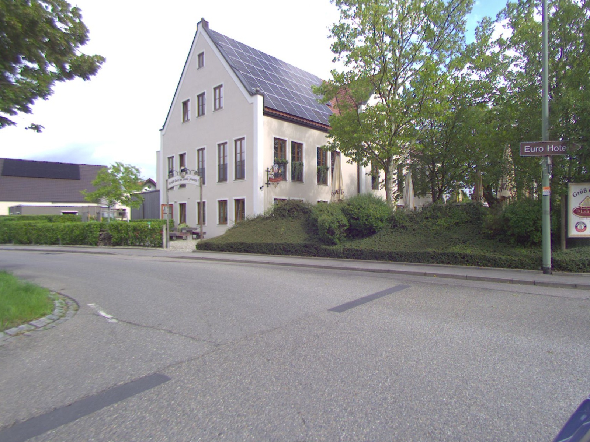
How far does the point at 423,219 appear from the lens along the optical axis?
1197 centimetres

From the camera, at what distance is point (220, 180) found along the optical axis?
23.0 meters

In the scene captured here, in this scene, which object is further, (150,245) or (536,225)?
(150,245)

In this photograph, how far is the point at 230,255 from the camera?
13846 mm

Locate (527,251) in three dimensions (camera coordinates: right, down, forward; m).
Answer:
(6.25, 0.78, 9.69)

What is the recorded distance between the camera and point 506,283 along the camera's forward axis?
818 cm

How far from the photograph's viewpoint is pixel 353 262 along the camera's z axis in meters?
11.4

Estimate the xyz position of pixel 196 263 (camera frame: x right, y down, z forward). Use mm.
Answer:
(-3232, 1358, 12107)

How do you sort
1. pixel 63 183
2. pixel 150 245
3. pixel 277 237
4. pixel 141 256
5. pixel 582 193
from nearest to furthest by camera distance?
pixel 582 193
pixel 277 237
pixel 141 256
pixel 150 245
pixel 63 183

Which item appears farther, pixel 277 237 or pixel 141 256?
pixel 141 256

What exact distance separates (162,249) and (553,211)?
47.8ft

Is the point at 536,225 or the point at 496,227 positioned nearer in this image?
the point at 536,225

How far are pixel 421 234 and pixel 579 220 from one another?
4028 millimetres

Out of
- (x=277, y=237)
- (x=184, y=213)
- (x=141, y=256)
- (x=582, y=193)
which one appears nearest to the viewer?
(x=582, y=193)

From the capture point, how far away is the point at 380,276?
915cm

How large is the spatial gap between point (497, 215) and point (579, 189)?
2010mm

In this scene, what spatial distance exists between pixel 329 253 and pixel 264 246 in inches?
105

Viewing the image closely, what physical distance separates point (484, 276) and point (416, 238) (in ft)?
9.06

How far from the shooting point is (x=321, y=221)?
488 inches

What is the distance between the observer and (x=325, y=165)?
2426cm

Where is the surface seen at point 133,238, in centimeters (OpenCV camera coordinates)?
(-786, 81, 1808)

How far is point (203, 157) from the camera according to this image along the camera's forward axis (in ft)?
81.0

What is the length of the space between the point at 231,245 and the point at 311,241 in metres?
3.59
